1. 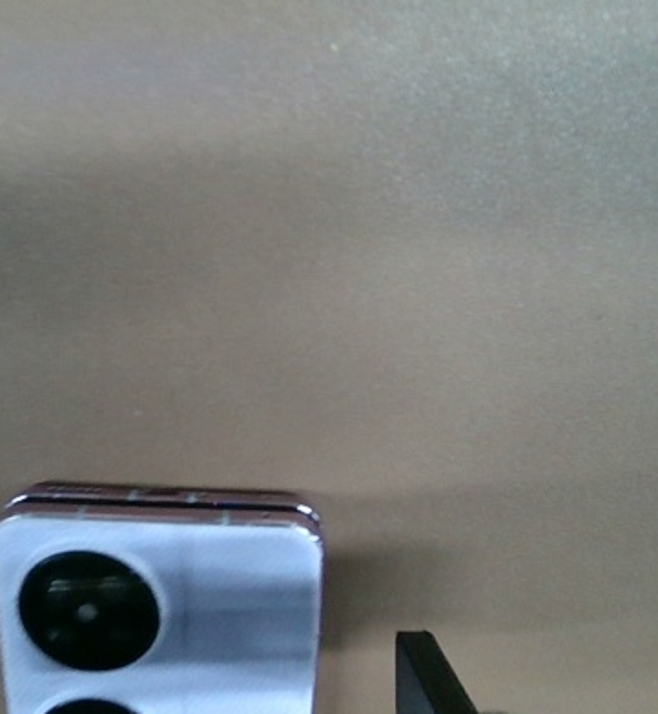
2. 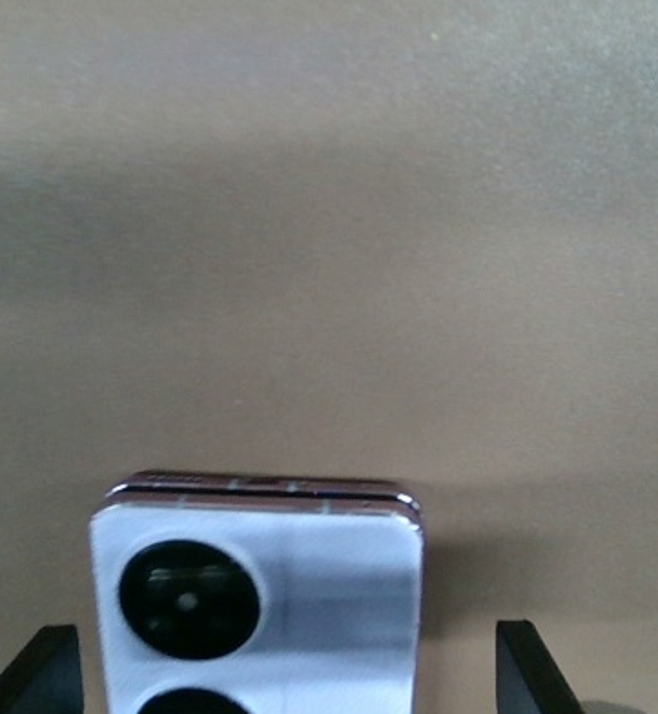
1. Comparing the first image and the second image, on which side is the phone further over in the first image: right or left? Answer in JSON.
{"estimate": "left"}
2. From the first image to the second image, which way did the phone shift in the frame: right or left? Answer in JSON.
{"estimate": "right"}
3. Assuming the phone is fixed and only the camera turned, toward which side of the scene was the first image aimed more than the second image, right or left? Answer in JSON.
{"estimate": "right"}
